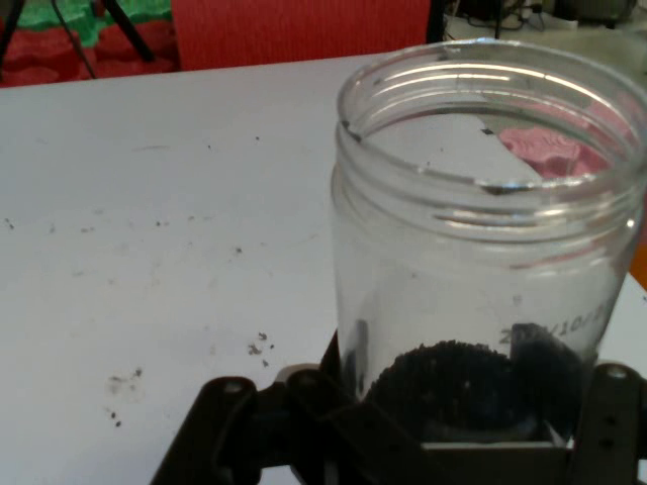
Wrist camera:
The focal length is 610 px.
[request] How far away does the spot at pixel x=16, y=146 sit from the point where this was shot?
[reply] I'd say 548 millimetres.
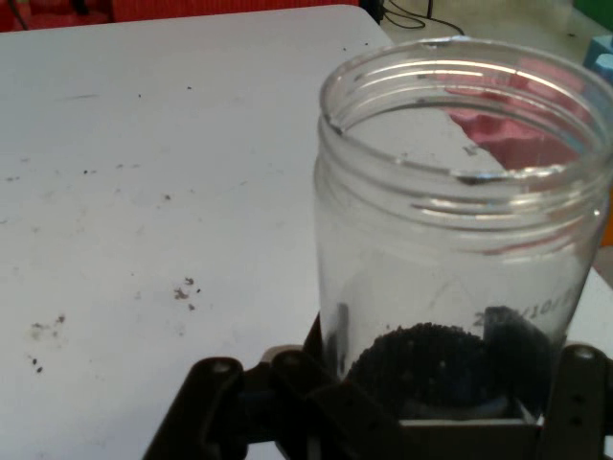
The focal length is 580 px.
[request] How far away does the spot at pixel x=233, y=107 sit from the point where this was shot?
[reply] I'd say 490 millimetres.
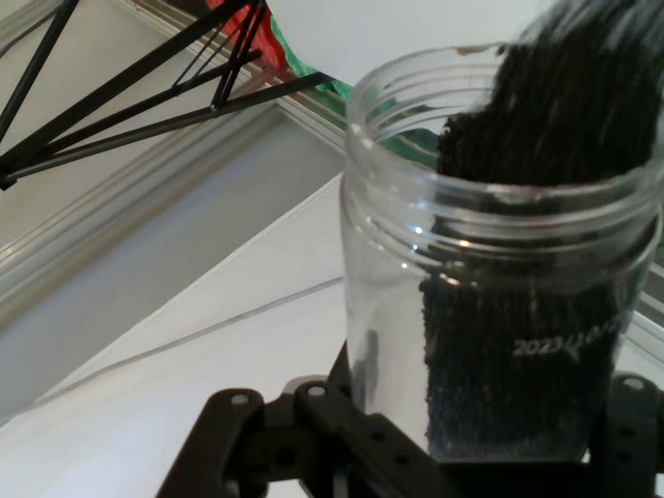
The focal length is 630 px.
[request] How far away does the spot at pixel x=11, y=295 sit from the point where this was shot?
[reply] I'd say 1058 millimetres.
